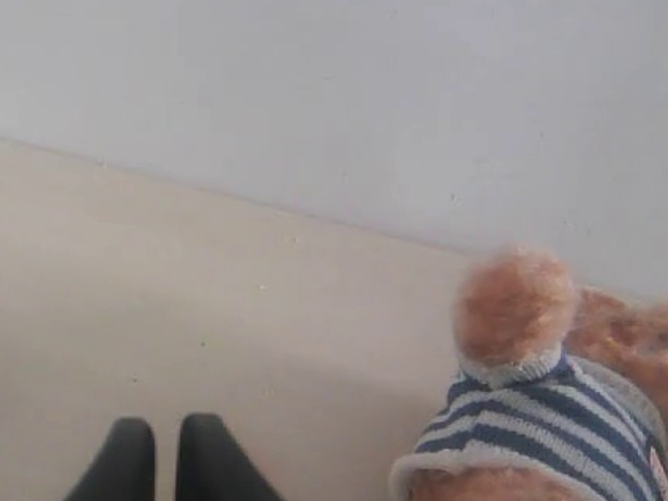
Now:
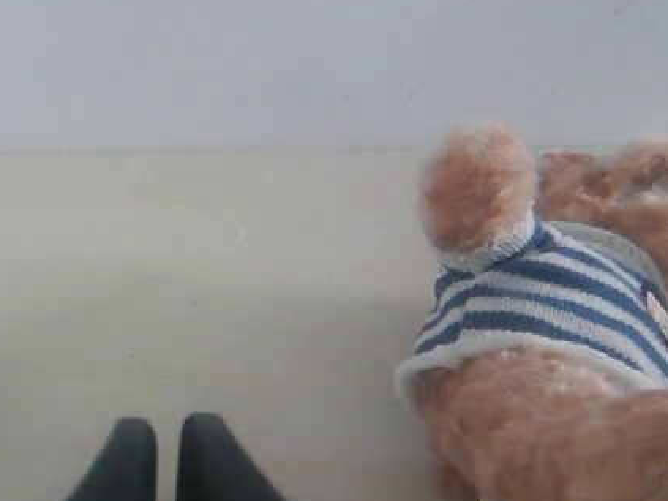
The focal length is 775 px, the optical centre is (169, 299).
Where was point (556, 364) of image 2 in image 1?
[558, 497]
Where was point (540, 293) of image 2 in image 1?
[553, 423]
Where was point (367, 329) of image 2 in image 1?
[364, 411]
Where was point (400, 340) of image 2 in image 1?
[394, 430]
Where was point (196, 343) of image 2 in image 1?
[197, 383]
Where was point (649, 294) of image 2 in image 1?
[652, 450]
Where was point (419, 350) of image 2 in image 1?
[421, 448]
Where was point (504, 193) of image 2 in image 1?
[543, 319]
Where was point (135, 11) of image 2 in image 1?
[210, 50]
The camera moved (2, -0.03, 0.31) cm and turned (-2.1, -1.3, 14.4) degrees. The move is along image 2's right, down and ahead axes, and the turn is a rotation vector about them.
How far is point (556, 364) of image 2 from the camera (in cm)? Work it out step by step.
In image 1: (558, 497)
Lens distortion: small
Corrected for the turn = (558, 497) rotated by (2.1, 1.3, -14.4) degrees = (611, 364)
Shift in x = 611 - 556 = 55 px
Pixels from centre = 611 - 169 = 442 px
Depth = (focal length * move right - pixels from centre * move ahead) / shift = (775 * 2 - 442 * 0.31) / 55 = (1550 - 137.02) / 55 = 1412.98 / 55 = 25.7 cm
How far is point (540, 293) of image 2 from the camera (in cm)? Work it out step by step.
In image 1: (553, 423)
Lens distortion: small
Corrected for the turn = (553, 423) rotated by (2.1, 1.3, -14.4) degrees = (589, 293)
Shift in x = 589 - 540 = 49 px
Pixels from centre = 589 - 169 = 420 px
Depth = (focal length * move right - pixels from centre * move ahead) / shift = (775 * 2 - 420 * 0.31) / 49 = (1550 - 130.2) / 49 = 1419.8 / 49 = 29.0 cm
